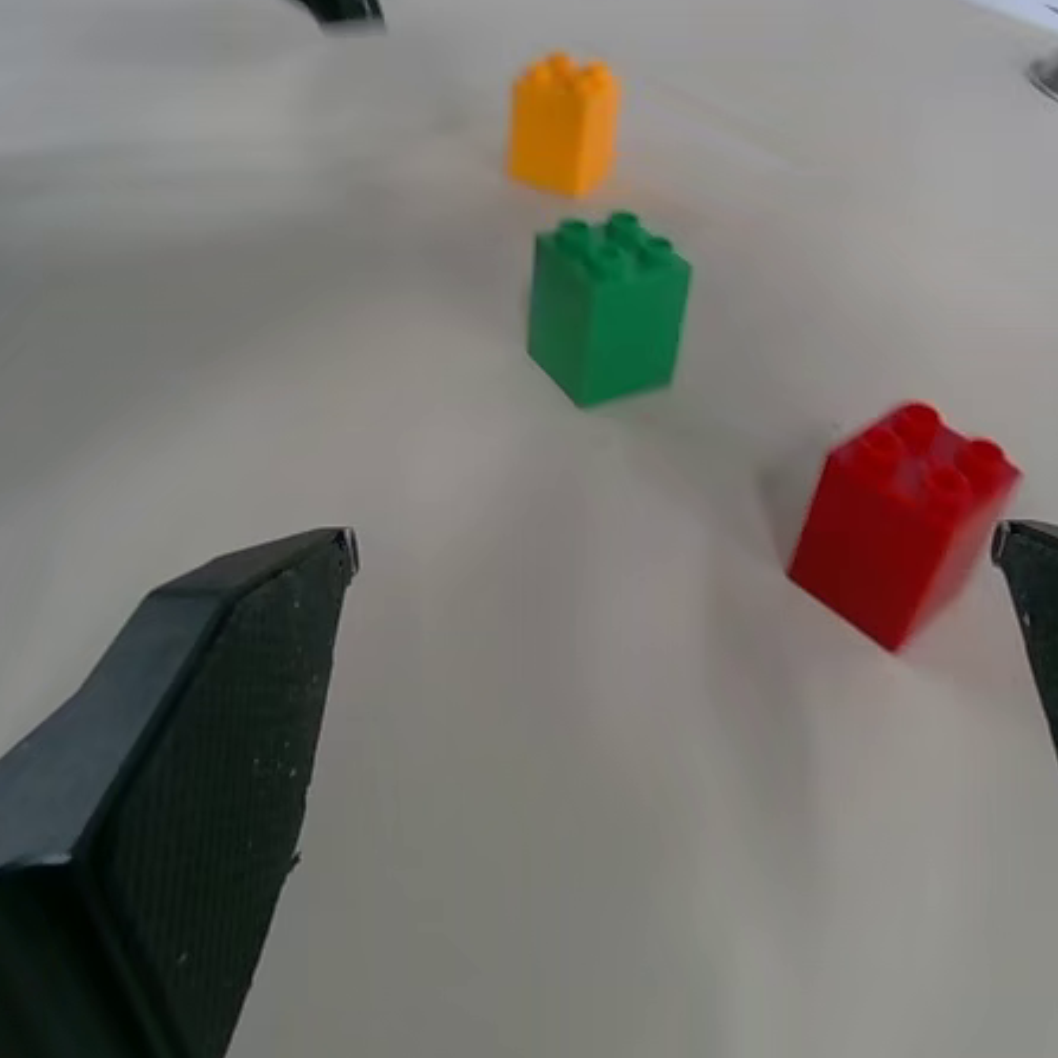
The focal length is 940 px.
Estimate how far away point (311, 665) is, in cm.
9.1
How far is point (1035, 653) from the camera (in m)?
0.097
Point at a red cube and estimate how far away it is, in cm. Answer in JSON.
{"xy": [912, 494], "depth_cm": 18.6}
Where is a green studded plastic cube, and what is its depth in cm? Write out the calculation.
Pixel: (610, 281)
Edges: (609, 219), (609, 399)
Apparent span = 399 - 219 = 180 px
Real span ≈ 4.8 cm
Depth = focal length × real span / apparent span = 940 × 4.8 / 180 = 25.1 cm
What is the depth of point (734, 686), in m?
0.197
